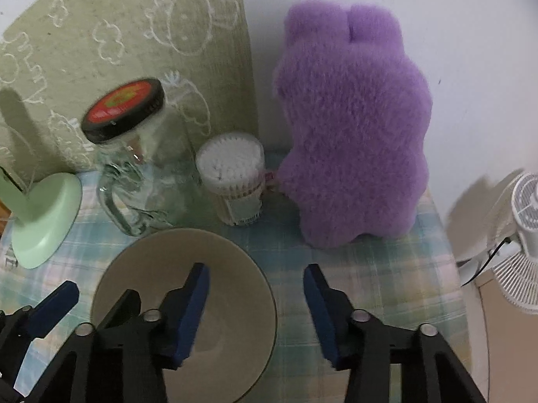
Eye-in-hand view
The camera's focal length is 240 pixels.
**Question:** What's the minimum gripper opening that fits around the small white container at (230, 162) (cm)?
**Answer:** Probably around 5.0 cm.

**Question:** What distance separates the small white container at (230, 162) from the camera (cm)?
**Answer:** I'd estimate 18.8 cm.

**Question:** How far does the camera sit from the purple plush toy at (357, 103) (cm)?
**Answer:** 13.8 cm or so.

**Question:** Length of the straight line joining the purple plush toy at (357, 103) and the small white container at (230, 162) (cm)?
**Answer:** Roughly 10.7 cm in a straight line.

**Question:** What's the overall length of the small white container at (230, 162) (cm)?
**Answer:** Roughly 8.5 cm at its longest.

